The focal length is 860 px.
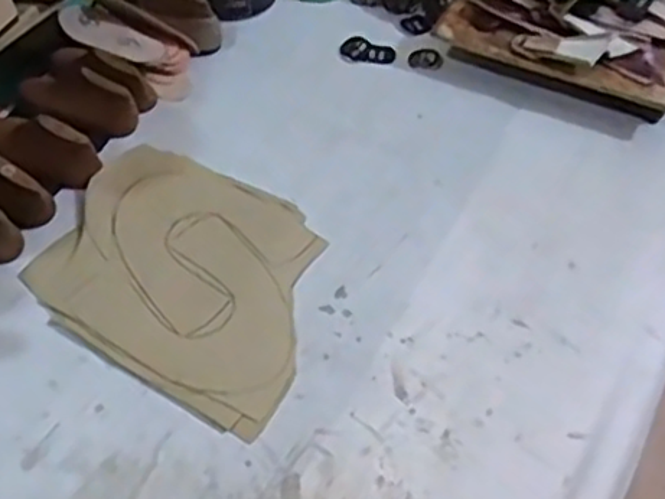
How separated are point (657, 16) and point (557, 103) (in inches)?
5.37

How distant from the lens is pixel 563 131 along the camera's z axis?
89.4 centimetres

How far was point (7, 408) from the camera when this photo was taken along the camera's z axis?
66.7 centimetres

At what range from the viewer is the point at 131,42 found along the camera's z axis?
92.4 centimetres

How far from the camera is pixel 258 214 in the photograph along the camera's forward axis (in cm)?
79.3

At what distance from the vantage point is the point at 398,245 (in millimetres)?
789

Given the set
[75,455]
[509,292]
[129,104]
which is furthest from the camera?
[129,104]

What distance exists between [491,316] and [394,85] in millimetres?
302

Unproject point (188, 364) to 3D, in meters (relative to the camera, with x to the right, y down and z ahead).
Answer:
(-0.118, 0.094, 0.697)

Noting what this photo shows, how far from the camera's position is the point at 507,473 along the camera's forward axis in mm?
656

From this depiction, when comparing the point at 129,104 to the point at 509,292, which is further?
the point at 129,104

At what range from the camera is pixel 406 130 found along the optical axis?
2.883ft

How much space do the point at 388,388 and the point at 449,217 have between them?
0.649ft

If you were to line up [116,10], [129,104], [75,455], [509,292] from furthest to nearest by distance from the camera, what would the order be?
[116,10]
[129,104]
[509,292]
[75,455]

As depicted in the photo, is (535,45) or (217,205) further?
(535,45)

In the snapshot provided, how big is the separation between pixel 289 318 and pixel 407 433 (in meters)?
0.140

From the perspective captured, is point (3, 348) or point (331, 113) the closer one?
point (3, 348)

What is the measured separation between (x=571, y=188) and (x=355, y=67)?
0.269m

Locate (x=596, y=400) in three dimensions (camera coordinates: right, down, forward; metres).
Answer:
(0.209, 0.120, 0.691)

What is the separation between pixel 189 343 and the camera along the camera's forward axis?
70.7 centimetres

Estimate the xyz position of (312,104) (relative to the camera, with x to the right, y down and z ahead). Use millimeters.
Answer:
(-22, -155, 916)

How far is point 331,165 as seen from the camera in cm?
86.0

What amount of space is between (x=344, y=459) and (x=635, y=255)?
328 millimetres
